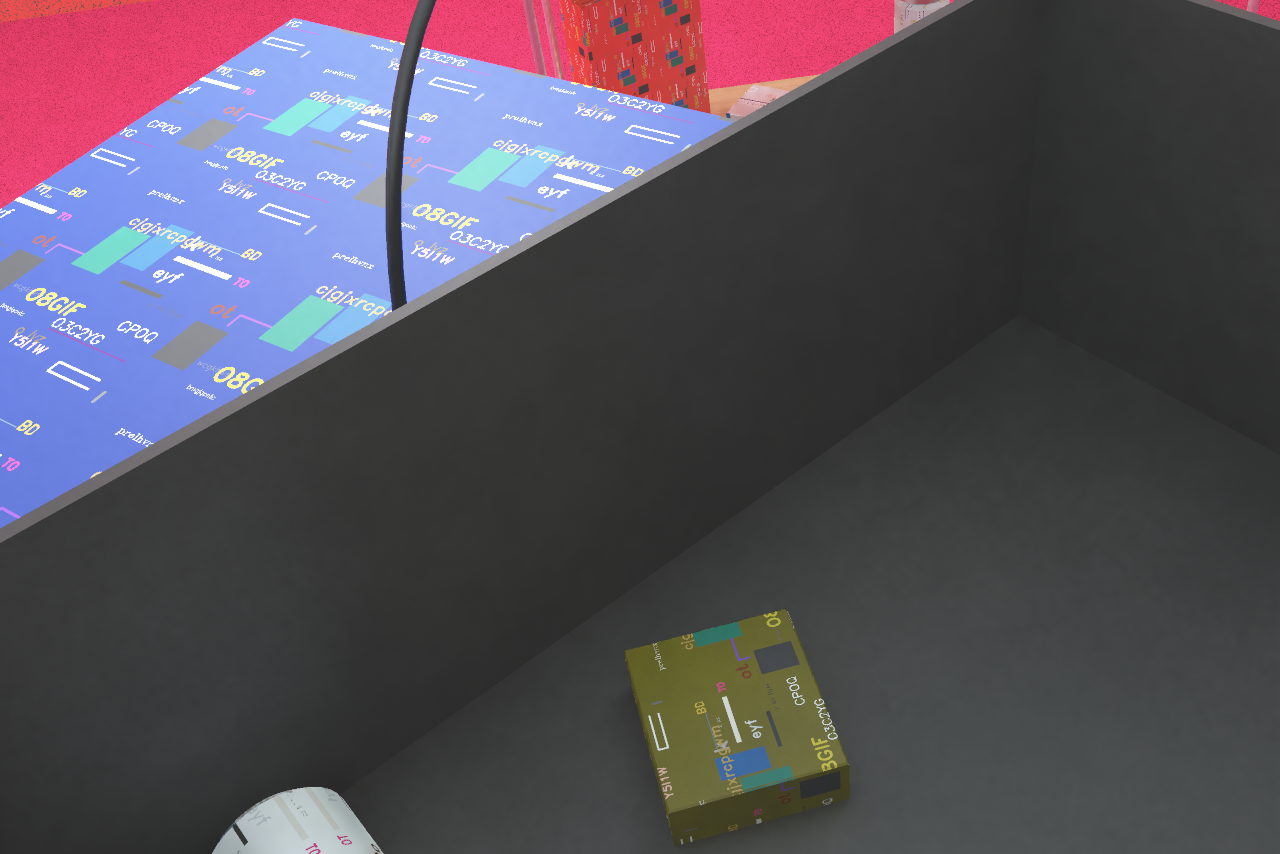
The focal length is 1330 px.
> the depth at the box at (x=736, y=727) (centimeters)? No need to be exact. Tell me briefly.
Roughly 56 cm from the viewpoint.
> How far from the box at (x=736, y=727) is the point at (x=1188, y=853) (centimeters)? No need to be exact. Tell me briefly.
About 19 cm apart.
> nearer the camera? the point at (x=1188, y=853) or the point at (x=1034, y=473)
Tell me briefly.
The point at (x=1188, y=853), I think.
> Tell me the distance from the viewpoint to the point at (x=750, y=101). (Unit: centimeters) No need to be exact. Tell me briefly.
Approximately 164 cm.
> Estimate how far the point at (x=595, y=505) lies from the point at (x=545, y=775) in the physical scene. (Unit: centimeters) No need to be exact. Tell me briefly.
Straight line: 12 cm.
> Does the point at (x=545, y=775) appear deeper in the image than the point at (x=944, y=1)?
No.
